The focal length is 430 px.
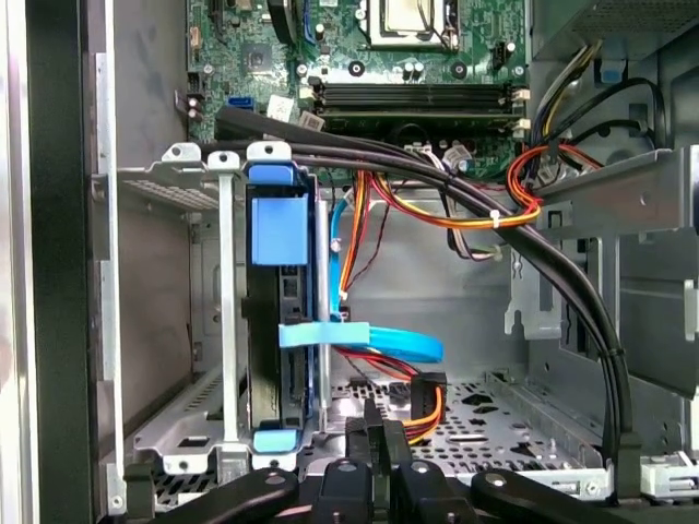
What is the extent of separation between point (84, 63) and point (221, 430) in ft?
0.507

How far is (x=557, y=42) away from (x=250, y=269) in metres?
0.273

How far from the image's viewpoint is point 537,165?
0.987ft

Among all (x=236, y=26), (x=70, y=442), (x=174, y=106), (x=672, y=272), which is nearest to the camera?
(x=70, y=442)

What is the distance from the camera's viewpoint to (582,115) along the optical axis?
11.75 inches

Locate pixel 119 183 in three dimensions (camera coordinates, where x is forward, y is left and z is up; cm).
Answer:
(19.2, 10.3, 3.7)

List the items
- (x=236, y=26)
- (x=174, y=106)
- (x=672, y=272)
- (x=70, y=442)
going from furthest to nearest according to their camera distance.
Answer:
1. (x=236, y=26)
2. (x=174, y=106)
3. (x=672, y=272)
4. (x=70, y=442)

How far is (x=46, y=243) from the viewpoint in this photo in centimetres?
15.0

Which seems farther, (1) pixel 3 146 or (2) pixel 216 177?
(1) pixel 3 146

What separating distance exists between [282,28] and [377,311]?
7.91 inches

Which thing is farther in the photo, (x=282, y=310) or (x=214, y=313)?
(x=214, y=313)

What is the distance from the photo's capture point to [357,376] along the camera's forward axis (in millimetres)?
324

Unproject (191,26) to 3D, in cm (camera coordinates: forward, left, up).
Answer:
(30.2, 11.2, 17.0)

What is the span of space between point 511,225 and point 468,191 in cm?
3.3

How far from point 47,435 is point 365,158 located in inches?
7.50

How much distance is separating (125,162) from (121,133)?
0.55 inches

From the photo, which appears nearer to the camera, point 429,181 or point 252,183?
point 252,183

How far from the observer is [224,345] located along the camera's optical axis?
173 mm

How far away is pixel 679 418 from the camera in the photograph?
17.9cm

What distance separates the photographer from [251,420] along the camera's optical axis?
0.173m

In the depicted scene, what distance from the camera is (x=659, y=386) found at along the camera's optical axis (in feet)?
0.627

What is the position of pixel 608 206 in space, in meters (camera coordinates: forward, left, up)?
(0.224, -0.135, 0.032)

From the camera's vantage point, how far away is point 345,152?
0.239m
